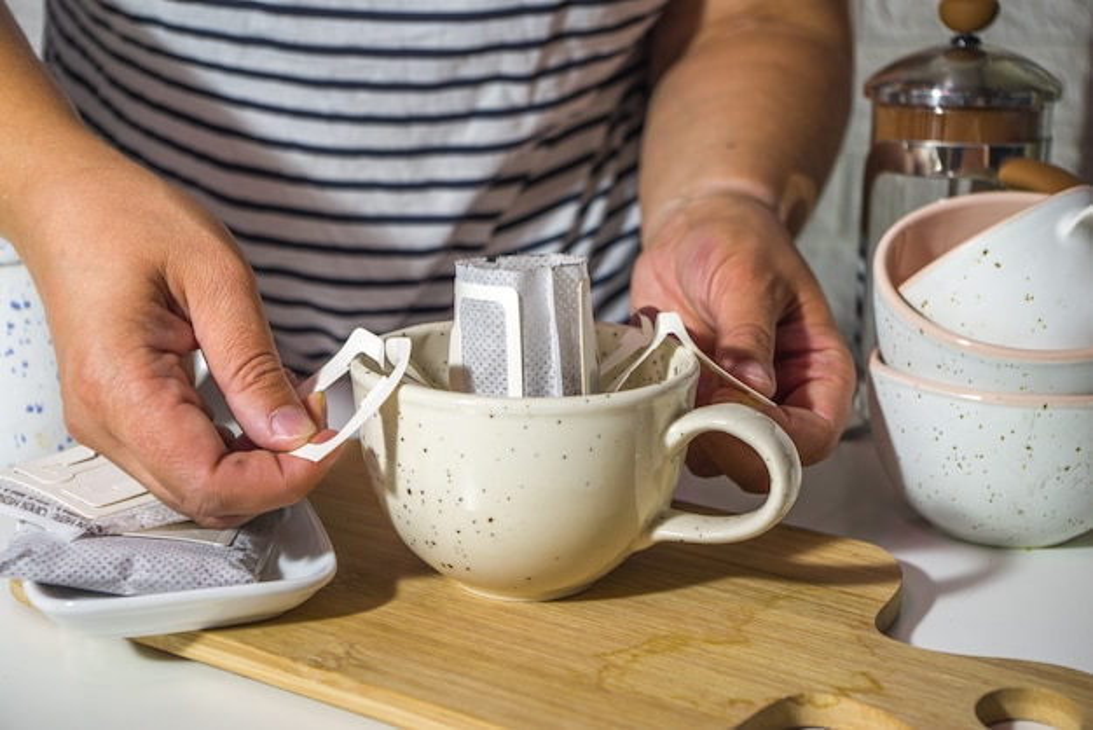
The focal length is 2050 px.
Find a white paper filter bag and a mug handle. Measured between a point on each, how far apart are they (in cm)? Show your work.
White paper filter bag: pixel (524, 327), depth ≈ 64.5 cm
Mug handle: pixel (770, 456), depth ≈ 62.5 cm
Gap in the image plane ≈ 8.5 cm
Depth gap = 64.5 - 62.5 = 2.0 cm
Straight-line distance = √(gap in the image plane² + depth gap²) = √(8.5² + 2.0²) = 8.7 cm
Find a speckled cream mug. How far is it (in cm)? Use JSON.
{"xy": [554, 470], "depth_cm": 60.7}
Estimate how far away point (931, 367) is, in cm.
69.3
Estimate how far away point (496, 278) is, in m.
0.64
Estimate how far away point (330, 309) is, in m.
0.93
